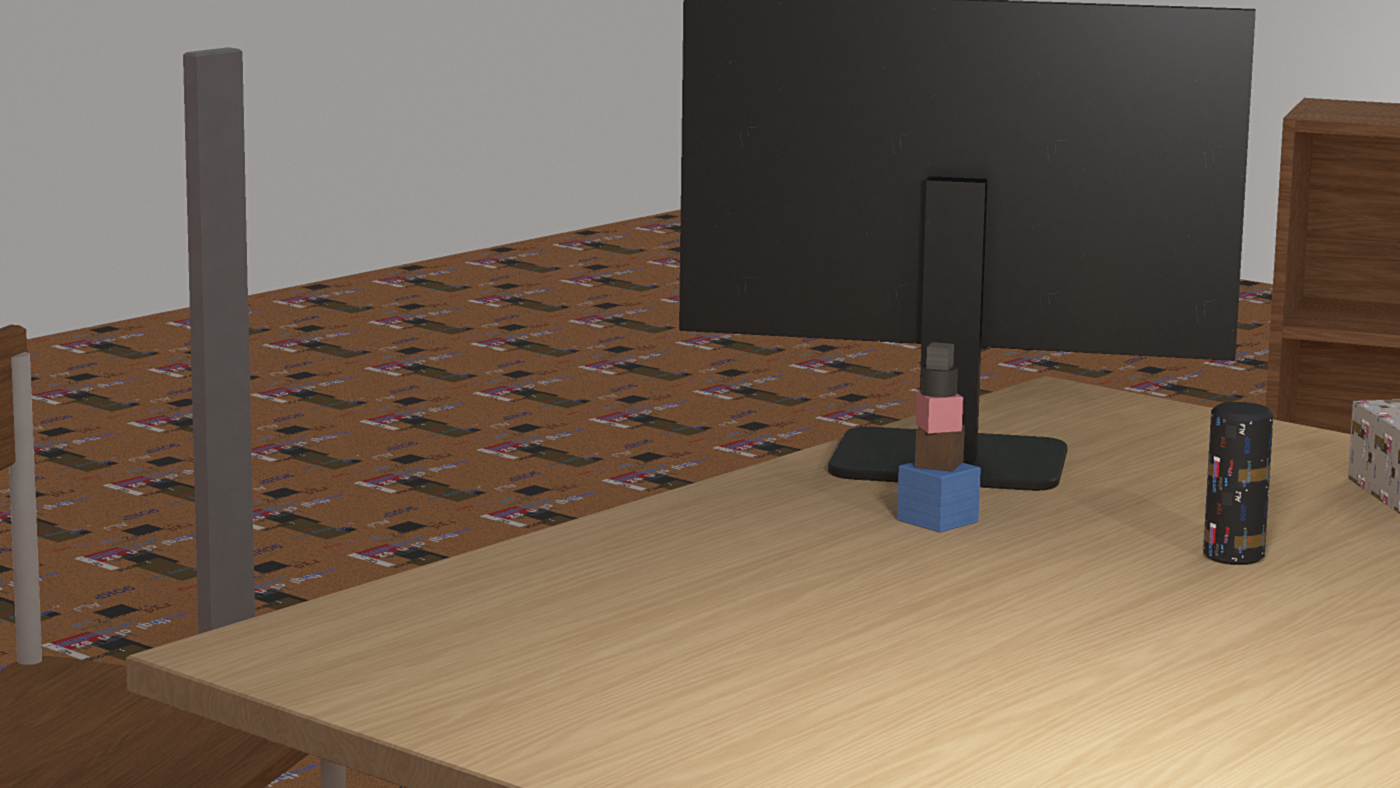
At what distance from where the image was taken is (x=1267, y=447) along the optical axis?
2574 mm

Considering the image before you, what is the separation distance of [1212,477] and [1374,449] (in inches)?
11.46

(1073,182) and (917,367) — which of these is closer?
(1073,182)

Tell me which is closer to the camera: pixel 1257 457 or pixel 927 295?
pixel 1257 457

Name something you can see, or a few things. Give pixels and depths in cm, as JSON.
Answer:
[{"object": "block", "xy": [938, 497], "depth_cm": 267.0}]

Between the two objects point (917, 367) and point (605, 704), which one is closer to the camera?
point (605, 704)

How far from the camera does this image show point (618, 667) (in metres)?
2.310

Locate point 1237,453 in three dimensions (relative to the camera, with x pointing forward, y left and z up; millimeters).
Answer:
(2567, -458, -51)

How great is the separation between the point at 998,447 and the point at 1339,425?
190.2cm

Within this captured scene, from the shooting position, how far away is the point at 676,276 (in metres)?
7.904

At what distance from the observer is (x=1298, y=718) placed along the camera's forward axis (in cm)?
222.0

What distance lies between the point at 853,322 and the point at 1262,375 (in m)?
4.173

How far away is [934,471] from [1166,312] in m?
0.312

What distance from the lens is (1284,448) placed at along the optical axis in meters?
2.981

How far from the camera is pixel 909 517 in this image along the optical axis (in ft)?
8.860

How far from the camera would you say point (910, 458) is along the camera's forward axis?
2885 mm

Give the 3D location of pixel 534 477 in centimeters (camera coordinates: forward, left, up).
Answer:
(596.4, 32.8, -16.5)

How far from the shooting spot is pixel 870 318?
9.472 ft
